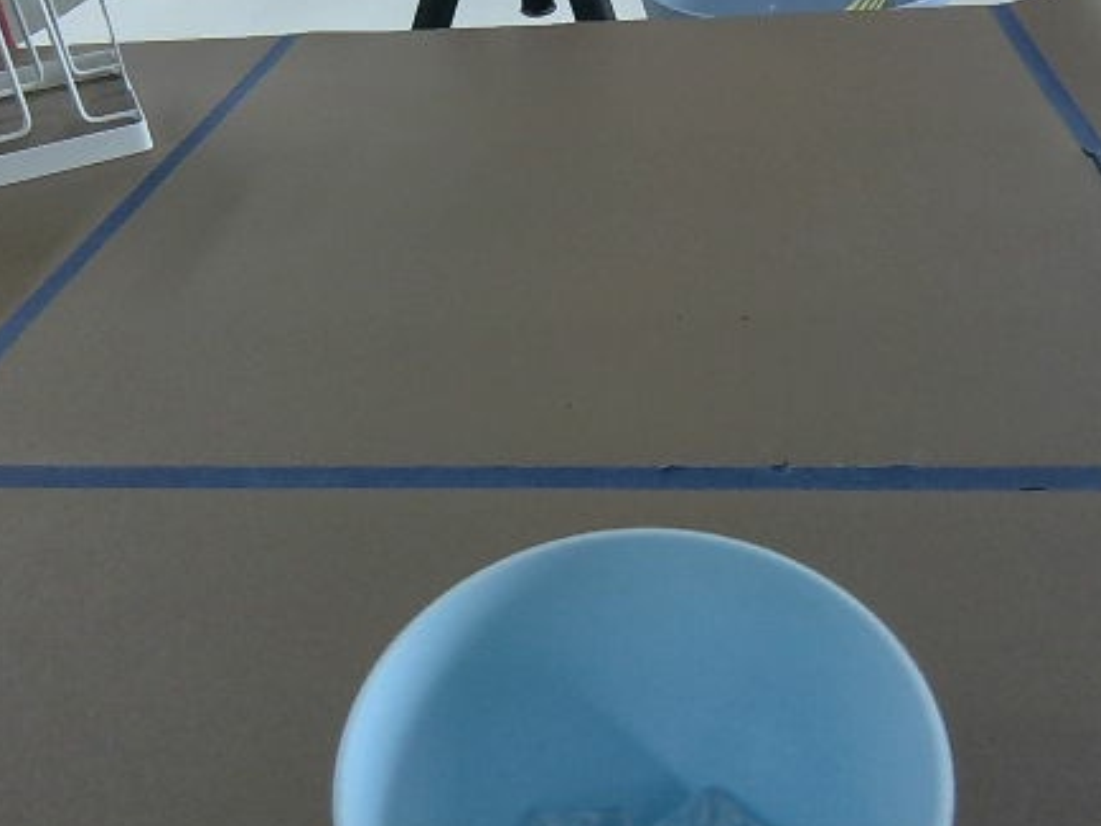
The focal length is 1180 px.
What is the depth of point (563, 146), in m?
0.52
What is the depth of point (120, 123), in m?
0.57
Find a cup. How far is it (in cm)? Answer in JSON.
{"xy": [644, 745], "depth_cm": 19.3}
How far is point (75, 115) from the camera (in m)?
0.59
